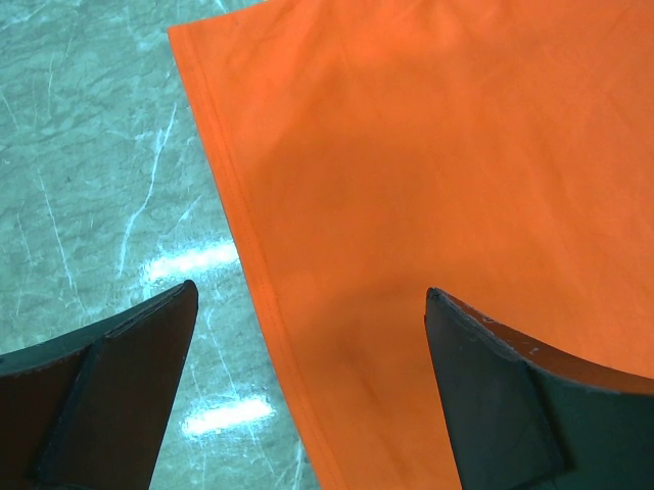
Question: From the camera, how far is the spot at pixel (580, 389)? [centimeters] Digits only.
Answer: 5.9

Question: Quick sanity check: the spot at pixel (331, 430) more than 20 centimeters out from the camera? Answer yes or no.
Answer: yes

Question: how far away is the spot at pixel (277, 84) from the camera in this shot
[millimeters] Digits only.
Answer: 294

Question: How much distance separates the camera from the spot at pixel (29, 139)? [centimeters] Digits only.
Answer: 28.6

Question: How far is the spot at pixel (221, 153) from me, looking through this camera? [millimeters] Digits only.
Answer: 290

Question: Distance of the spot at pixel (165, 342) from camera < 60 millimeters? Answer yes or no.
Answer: no

